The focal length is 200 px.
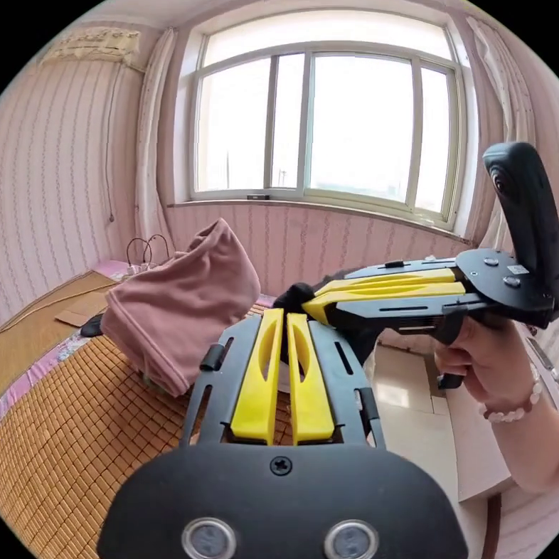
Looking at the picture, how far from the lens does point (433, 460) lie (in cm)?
56.8

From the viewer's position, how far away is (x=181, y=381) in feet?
1.092

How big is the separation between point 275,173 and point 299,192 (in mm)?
276

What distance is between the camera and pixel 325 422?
2.21 inches

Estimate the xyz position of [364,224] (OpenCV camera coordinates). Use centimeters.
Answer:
(53.8, -36.6, 120.2)

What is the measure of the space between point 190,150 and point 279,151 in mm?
906

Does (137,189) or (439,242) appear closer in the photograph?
(439,242)

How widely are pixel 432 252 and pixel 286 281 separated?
1073 mm

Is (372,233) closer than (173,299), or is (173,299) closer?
(173,299)

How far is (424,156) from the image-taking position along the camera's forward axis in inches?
41.34

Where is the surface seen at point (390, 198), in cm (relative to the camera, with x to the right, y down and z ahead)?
(78.6, -61.6, 127.2)

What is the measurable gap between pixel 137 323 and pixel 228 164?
1.738 meters

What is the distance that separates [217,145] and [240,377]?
2.097 metres

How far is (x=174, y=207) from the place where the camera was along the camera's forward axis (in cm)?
173.0

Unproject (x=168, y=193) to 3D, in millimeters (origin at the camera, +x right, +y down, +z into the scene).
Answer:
(-1057, -848, 1695)

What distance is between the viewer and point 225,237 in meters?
0.505

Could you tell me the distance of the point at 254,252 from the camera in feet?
5.212

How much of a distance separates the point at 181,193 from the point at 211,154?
1.506 feet

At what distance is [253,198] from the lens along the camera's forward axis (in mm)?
1498

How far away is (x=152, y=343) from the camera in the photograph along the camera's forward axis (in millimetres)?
327

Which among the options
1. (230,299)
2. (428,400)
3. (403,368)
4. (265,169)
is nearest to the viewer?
(230,299)

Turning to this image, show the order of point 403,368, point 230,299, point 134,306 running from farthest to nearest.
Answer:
point 403,368 > point 230,299 > point 134,306

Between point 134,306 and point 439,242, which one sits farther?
point 439,242
